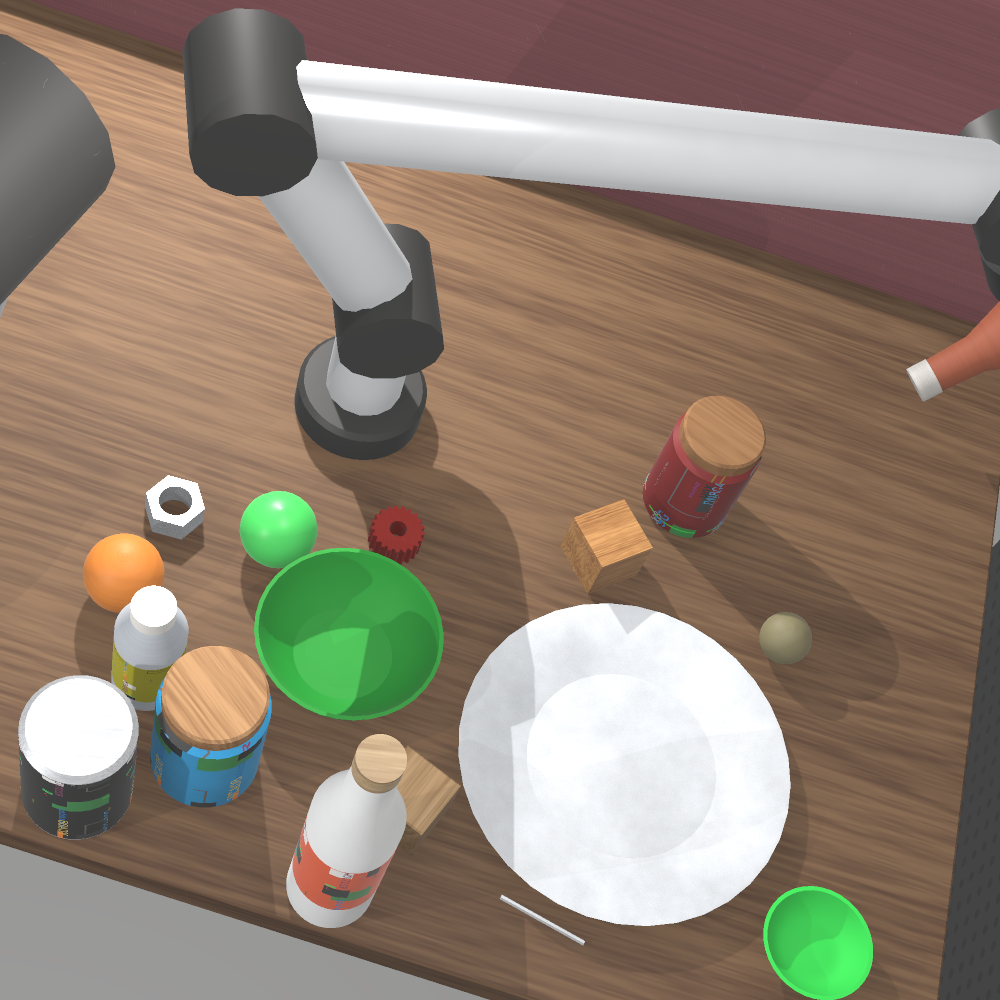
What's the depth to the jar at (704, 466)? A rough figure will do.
135 centimeters.
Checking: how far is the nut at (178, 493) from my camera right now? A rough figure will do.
135 centimeters.
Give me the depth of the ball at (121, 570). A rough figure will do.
126 centimeters.
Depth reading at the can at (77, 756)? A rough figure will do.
113 centimeters.
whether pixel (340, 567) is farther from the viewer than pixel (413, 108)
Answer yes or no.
Yes.
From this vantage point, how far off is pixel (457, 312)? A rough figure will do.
150 centimeters.
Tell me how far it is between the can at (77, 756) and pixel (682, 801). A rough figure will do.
44 centimeters.
